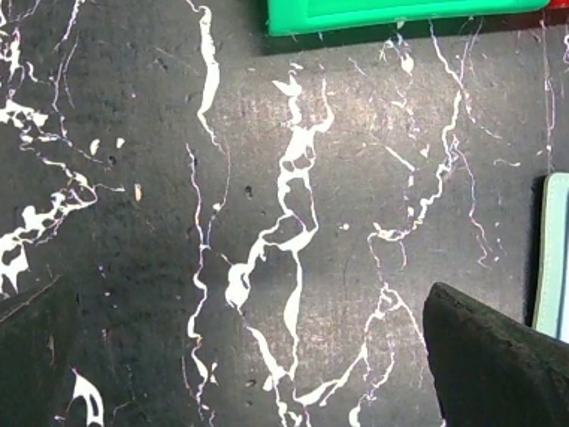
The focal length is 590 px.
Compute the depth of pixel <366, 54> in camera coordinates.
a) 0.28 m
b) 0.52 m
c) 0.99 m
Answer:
a
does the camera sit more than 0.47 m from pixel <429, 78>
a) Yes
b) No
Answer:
b
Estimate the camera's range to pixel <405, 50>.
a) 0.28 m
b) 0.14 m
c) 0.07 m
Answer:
a
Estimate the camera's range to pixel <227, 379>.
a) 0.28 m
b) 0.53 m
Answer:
a
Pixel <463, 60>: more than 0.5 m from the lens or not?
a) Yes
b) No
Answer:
b
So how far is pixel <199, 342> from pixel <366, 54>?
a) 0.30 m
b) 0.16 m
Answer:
b
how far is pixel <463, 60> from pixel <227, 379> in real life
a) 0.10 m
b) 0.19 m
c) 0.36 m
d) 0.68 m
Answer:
b
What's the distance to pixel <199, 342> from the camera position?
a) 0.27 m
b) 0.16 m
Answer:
a
